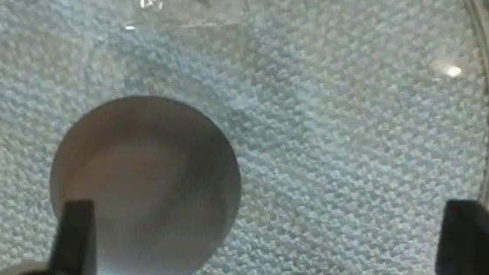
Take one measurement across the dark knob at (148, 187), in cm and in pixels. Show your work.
Actual span ≈ 6.1 cm
Opposite edges: (96, 108), (200, 267)
Span in pixels = sqrt((200 - 96)^2 + (267 - 108)^2) = 190 px
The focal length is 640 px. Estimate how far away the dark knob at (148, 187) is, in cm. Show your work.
Depth = focal length * actual span / span in pixels = 640 * 6.1 / 190 = 20.5 cm
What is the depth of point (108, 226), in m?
0.193
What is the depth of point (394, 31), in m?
0.225
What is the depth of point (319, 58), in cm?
22.7
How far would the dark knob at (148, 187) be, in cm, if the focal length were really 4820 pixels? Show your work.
Depth = focal length * actual span / span in pixels = 4820 * 6.1 / 190 = 154.7 cm
